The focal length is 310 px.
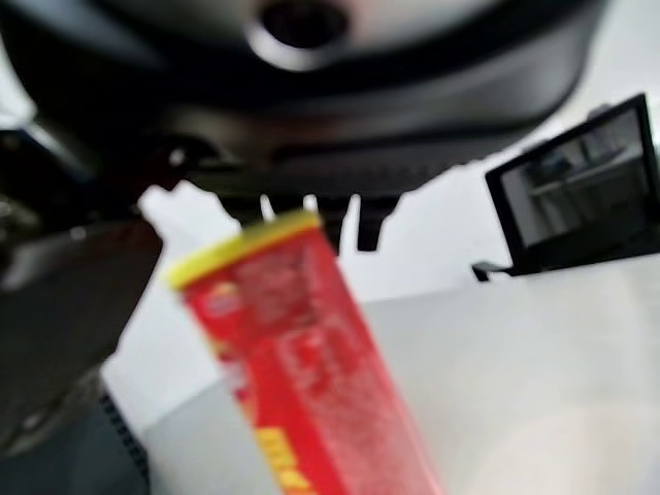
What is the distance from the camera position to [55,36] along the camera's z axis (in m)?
0.044

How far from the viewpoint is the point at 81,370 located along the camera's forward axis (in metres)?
0.097

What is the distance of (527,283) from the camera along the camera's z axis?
0.443 meters

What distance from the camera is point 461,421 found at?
0.264 m

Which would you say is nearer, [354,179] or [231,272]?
[354,179]

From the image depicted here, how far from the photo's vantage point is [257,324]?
13.9 cm

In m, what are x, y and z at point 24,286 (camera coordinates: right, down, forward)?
(-0.068, 0.006, 0.070)

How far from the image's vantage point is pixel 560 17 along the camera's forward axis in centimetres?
4.1

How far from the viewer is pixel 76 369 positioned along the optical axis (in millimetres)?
95

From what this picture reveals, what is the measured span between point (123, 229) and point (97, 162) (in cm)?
1.9

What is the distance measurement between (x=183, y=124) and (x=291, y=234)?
0.274 ft

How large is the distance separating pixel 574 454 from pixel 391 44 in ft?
0.813

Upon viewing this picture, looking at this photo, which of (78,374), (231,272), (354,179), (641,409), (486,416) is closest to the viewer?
(354,179)

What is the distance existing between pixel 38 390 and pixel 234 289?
6.8cm

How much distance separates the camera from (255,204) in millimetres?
116

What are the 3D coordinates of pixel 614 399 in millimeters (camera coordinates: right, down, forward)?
(191, 94, 203)

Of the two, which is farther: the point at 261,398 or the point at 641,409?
the point at 641,409

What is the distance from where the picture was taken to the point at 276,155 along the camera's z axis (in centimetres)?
6.4

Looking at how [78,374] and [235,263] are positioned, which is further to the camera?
[235,263]

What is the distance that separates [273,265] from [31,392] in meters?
0.086

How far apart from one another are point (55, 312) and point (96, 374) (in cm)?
4.0

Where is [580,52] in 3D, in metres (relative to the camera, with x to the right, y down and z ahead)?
(0.038, -0.031, 0.046)

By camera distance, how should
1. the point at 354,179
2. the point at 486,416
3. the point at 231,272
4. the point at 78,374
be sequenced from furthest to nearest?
1. the point at 486,416
2. the point at 231,272
3. the point at 78,374
4. the point at 354,179
